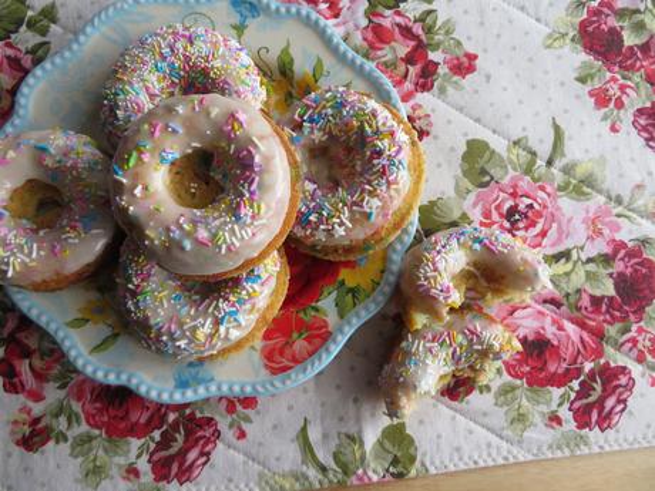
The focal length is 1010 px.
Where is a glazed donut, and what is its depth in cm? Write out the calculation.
Position in the image: (219, 194)
Edge pixels: (130, 130), (281, 242)
Apparent span = √((281 - 130)² + (242 - 130)²) = 188 px
True span ≈ 8.0 cm
Depth = focal length × true span / apparent span = 1010 × 8.0 / 188 = 43.0 cm
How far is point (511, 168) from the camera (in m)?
0.525
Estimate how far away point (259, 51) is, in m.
0.498
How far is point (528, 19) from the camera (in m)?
0.541
